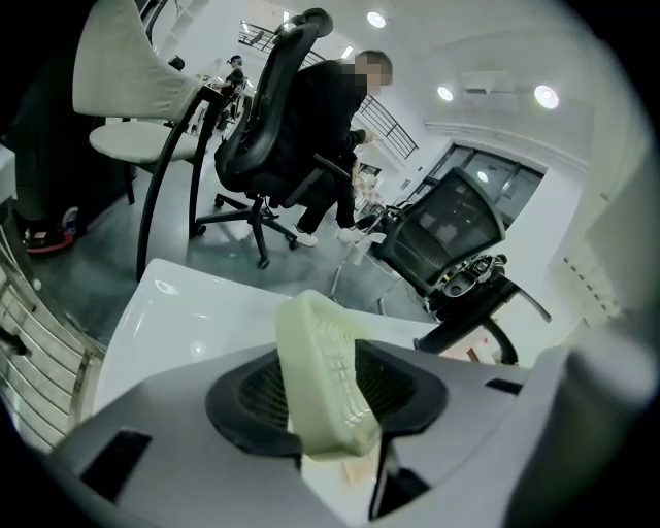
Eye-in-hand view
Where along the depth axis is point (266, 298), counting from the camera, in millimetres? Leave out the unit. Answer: 127
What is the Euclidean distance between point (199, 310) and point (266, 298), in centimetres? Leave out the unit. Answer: 5.4
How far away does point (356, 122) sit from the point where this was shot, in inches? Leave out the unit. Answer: 156.5
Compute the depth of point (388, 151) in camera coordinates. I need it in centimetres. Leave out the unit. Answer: 478.1
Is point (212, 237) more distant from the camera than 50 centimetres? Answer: yes
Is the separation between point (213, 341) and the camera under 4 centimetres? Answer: no
